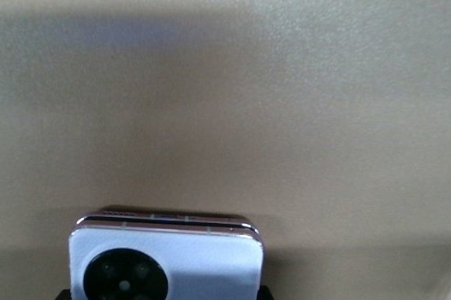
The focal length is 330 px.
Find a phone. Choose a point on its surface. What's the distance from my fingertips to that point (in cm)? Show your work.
Where the fingertips would meet: pixel (165, 297), depth ≈ 16.4 cm
Phone: pixel (164, 282), depth ≈ 12.5 cm
Forward = object depth − fingertip depth = 12.5 − 16.4 = -3.9 cm
Right of the fingertips ≈ 0.2 cm
Down from the fingertips ≈ -2.0 cm
Distance = √(forward² + right² + down²) = √((-3.9)² + 0.2² + (-2.0)²) = 4.4 cm
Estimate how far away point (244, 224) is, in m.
0.13
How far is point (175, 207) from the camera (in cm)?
13.7
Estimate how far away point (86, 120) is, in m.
0.12
